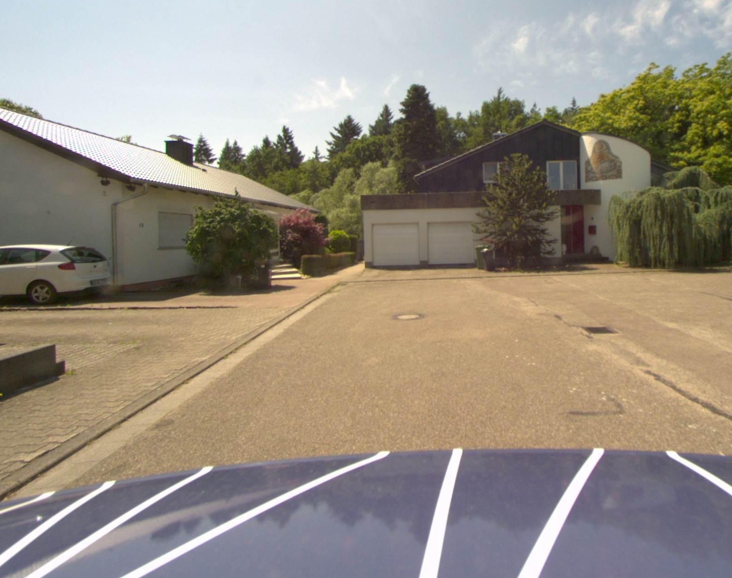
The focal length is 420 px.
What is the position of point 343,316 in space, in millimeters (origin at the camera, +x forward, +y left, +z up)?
(9832, 379, -596)

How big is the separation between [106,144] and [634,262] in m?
22.4

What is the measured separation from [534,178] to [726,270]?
8474 mm

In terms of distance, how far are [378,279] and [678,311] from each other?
37.3 feet

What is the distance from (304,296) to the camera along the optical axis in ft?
44.8

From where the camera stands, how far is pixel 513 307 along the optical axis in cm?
959

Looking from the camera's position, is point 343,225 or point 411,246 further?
point 343,225

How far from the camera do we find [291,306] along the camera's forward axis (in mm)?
11776

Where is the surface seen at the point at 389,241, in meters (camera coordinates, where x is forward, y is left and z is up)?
(20.65, -1.35, 2.33)

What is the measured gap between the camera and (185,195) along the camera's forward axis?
17431 mm

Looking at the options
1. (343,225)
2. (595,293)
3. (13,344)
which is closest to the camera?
(13,344)

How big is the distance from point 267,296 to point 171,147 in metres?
14.6

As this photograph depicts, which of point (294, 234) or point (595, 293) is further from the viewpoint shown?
point (294, 234)

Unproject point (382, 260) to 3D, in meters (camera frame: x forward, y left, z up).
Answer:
(20.84, -1.00, 1.42)

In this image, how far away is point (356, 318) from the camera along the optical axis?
9.52 metres

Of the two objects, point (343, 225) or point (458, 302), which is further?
point (343, 225)

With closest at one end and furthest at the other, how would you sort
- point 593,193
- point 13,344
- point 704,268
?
1. point 13,344
2. point 704,268
3. point 593,193

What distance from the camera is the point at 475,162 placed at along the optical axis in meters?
20.5

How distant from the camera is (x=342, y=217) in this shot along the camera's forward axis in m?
60.4

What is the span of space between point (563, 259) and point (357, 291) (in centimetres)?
1076

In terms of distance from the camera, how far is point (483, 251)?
692 inches

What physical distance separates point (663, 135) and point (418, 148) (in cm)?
2960

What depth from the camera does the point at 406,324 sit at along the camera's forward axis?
8.51 m
